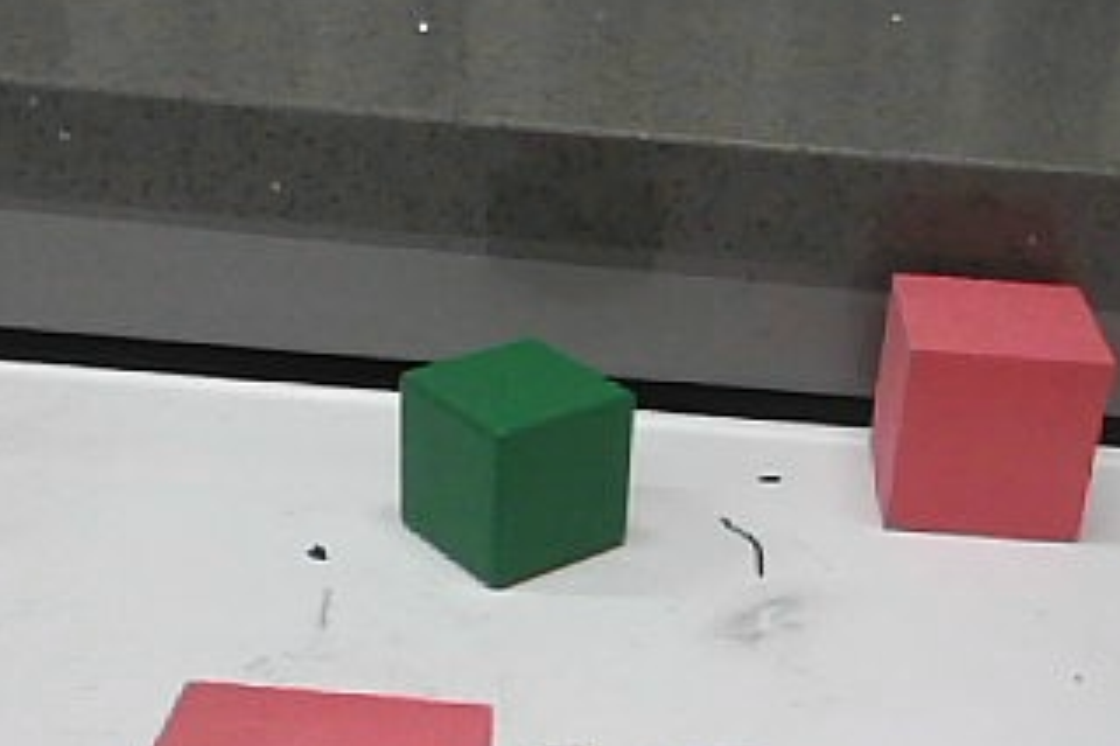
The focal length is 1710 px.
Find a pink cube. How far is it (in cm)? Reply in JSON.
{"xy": [995, 376], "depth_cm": 49.2}
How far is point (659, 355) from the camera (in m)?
0.577
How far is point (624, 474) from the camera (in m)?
0.487
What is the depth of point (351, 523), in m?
0.501
